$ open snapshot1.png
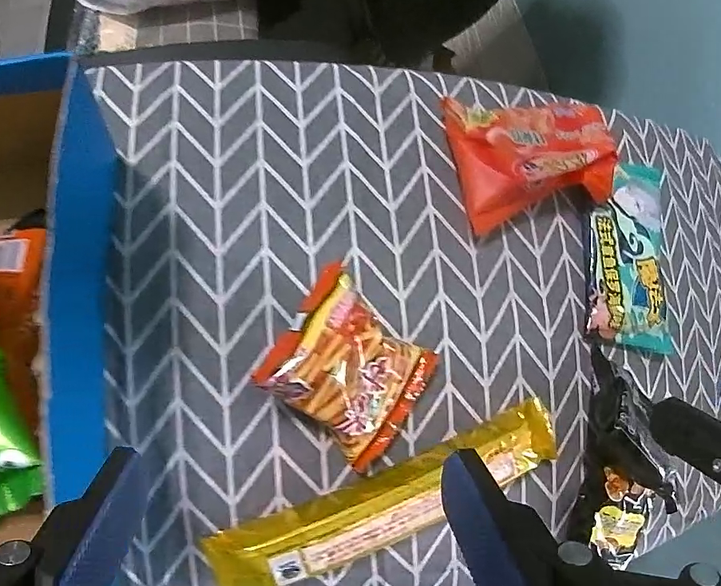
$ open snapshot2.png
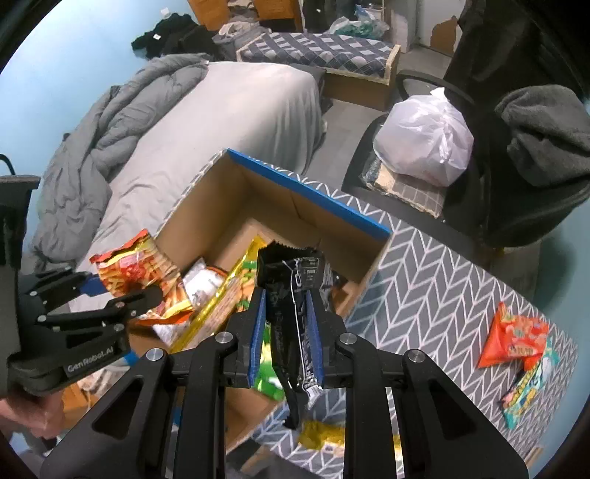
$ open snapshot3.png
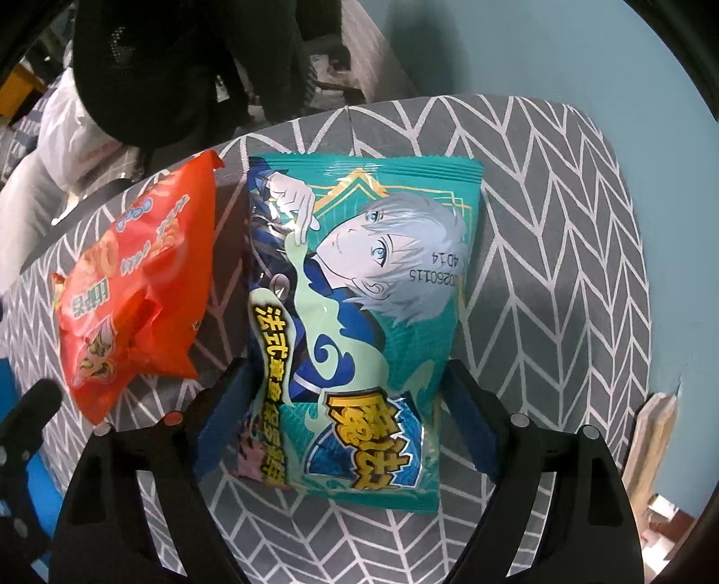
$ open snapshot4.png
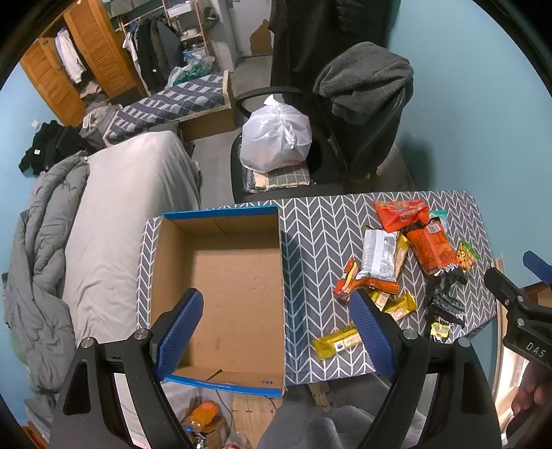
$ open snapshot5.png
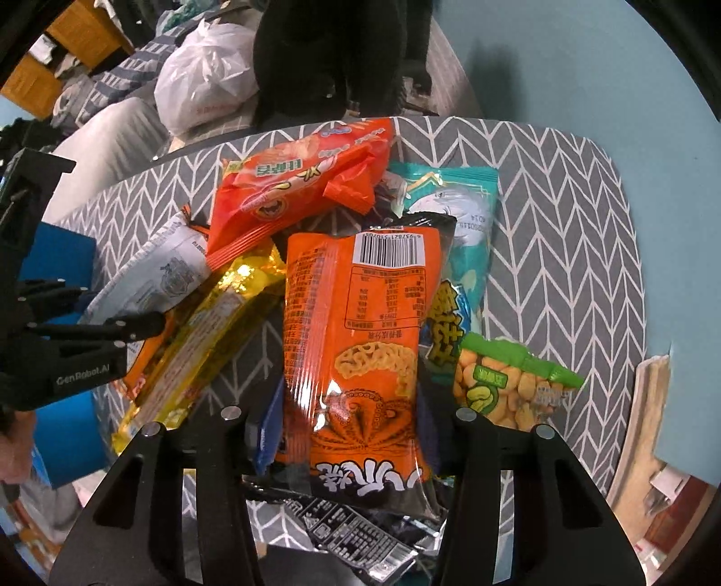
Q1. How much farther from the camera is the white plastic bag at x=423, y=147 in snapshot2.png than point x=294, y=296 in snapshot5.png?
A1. 29.9 centimetres

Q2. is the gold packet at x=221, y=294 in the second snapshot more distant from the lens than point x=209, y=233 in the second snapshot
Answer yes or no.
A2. no

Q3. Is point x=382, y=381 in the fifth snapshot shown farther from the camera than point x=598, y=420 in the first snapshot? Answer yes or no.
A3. no

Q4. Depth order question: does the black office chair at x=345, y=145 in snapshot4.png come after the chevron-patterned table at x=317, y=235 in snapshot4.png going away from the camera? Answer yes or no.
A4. yes

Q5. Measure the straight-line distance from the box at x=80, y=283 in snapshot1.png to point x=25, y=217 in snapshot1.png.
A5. 7.3 centimetres

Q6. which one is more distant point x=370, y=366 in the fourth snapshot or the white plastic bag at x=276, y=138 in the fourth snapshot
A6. the white plastic bag at x=276, y=138 in the fourth snapshot

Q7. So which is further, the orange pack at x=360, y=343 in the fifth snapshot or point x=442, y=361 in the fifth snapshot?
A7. point x=442, y=361 in the fifth snapshot

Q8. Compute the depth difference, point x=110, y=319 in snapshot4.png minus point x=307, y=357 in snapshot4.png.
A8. 27.6 centimetres

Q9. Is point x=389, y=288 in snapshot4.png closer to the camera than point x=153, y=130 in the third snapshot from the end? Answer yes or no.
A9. no

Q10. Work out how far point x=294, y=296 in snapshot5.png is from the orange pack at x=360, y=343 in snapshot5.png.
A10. 3.5 centimetres

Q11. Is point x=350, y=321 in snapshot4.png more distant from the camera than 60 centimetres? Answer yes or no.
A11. no

